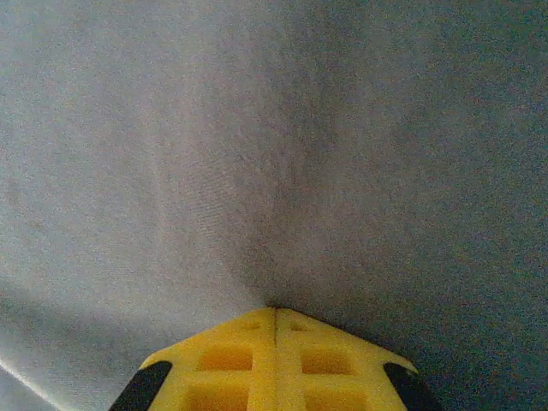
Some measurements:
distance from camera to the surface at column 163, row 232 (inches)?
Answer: It's 4.1 in away.
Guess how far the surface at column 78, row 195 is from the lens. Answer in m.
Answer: The camera is 0.118 m from the surface at column 78, row 195.
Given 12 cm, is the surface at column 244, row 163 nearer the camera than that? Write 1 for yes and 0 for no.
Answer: 1
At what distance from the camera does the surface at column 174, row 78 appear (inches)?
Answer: That's 3.2 in.
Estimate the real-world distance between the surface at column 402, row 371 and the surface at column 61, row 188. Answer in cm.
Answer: They're about 12.2 cm apart.
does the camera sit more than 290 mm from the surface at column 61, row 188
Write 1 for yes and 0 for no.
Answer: 0
